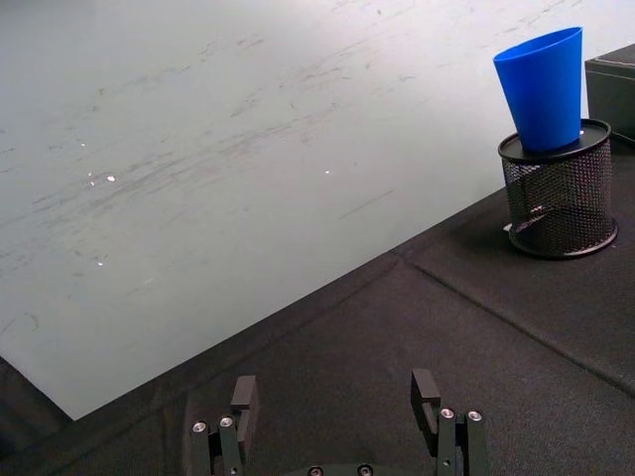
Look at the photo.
length estimate for the blue cup @ (545,88) - 10 centimetres
depth at the blue cup @ (545,88) - 30 centimetres
